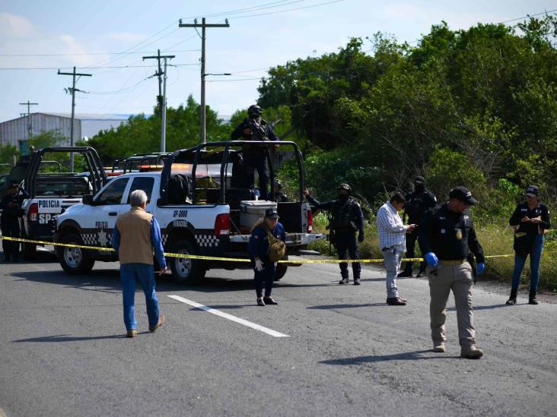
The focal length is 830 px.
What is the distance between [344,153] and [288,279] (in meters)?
23.2

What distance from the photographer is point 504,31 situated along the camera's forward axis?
42.9 metres

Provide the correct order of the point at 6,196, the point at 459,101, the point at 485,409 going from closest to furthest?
the point at 485,409 → the point at 6,196 → the point at 459,101

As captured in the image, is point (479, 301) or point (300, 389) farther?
point (479, 301)

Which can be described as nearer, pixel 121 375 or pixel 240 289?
pixel 121 375

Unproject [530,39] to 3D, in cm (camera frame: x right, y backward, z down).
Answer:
(938, -3089, -628)

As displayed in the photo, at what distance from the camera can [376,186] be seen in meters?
34.8

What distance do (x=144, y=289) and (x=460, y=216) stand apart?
3.76m

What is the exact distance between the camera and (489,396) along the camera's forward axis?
681 cm

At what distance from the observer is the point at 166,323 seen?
1055 centimetres

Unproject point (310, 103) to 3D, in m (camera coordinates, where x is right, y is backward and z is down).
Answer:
(1.76, -46.31, -5.85)

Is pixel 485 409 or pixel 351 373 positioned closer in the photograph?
pixel 485 409

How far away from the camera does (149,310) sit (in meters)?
9.89

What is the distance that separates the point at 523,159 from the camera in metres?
27.4

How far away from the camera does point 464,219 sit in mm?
8750

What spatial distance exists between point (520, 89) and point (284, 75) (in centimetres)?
4514

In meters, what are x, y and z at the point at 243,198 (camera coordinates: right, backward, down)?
(-0.63, -15.09, -0.18)

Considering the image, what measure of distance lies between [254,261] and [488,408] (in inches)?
236

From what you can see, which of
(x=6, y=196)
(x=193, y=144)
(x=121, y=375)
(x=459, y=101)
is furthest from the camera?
(x=193, y=144)

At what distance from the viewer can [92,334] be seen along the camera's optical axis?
9.84 meters

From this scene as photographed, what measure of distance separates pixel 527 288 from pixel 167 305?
621 centimetres

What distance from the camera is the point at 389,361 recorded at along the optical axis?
8227mm

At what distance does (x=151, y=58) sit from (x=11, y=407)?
5597cm
